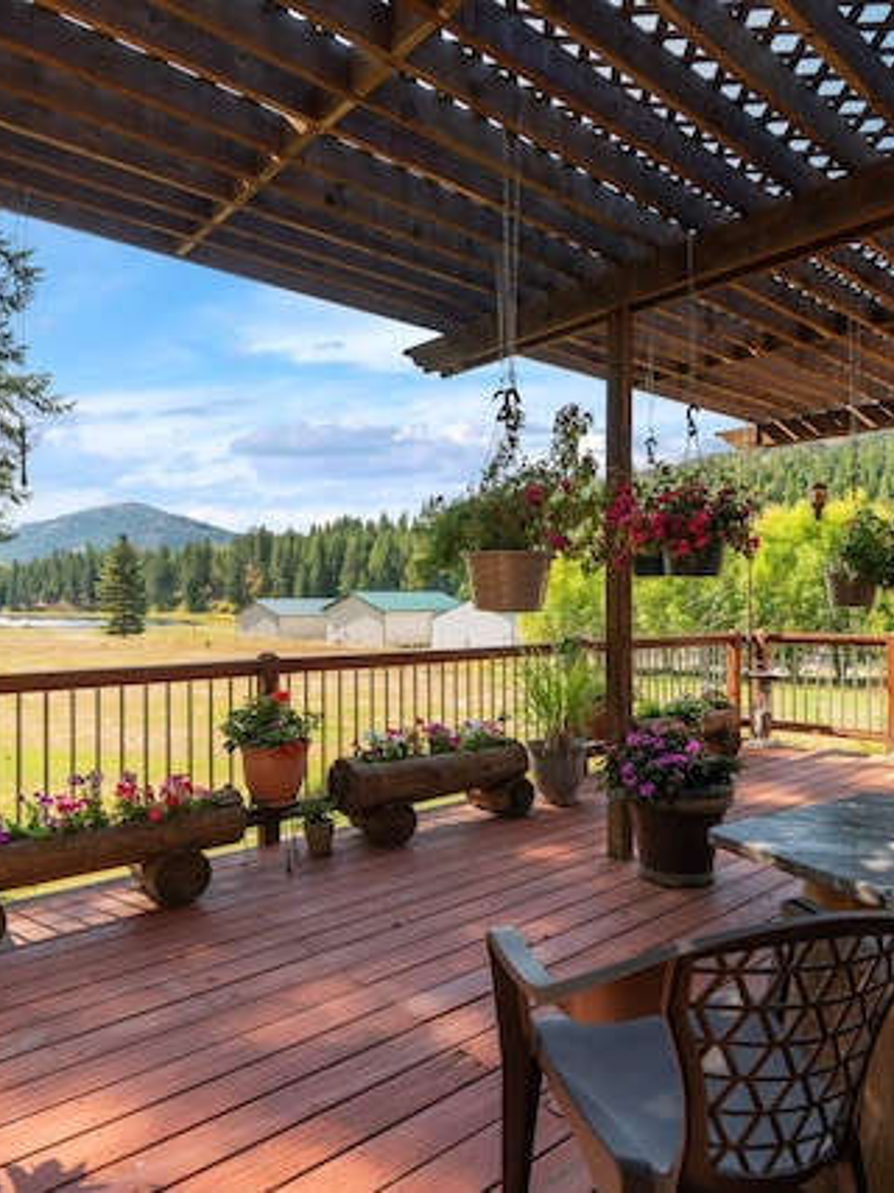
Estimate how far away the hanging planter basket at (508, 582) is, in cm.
316.8
